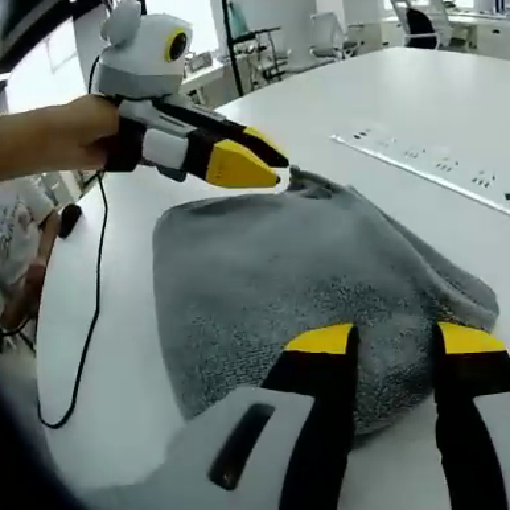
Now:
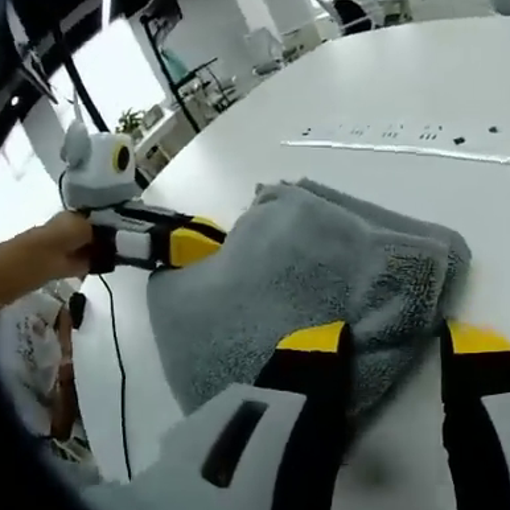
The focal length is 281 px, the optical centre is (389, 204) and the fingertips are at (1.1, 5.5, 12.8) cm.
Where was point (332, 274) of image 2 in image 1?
[378, 301]
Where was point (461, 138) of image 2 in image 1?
out of view
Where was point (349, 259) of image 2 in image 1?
[394, 289]
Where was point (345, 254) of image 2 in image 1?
[390, 281]
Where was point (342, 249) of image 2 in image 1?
[388, 274]
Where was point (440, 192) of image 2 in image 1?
[480, 244]
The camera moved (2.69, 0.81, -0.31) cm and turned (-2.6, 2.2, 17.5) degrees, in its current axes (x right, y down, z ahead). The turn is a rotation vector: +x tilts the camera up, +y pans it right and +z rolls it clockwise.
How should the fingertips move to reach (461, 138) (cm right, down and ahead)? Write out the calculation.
Same point in image 1: out of view, so can't triangulate
Depth by eye ≈ 24.1 cm
Right of the camera ≈ 6.5 cm
Down from the camera ≈ -5.9 cm
Offset = (right, down, depth) − fingertips = (6.5, -5.9, 24.1) − (1.1, 5.5, 12.8) = (5.4, -11.4, 11.3) cm
Would closing now pinch that exact spot? no
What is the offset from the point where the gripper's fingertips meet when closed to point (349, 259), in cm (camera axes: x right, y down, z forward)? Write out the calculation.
Same point in image 1: (394, 289)
Lens distortion: small
Without the rotation = (394, 289) rotated by (2.6, -2.2, -17.5) degrees = (406, 272)
Shift in x = 406 − 349 = 57 px
Pixels from centre = 406 − 389 = 17 px
Depth = (focal length × move right − pixels from centre × move ahead) ÷ shift = (281 × 2.69 − 17 × (-0.31)) ÷ 57 = (755.89 − (-5.27)) ÷ 57 = 761.16 ÷ 57 = 13.4 cm
Right of the camera = (x − centre x) × depth ÷ focal length = (349 − 389) × 13.4 ÷ 281 = -1.9 cm
Down from the camera = (y − centre y) × depth ÷ focal length = (259 − 204) × 13.4 ÷ 281 = 2.6 cm
Offset = (right, down, depth) − fingertips = (-1.9, 2.6, 13.4) − (1.1, 5.5, 12.8) = (-3.0, -2.9, 0.6) cm
Would closing now pinch that exact spot? no
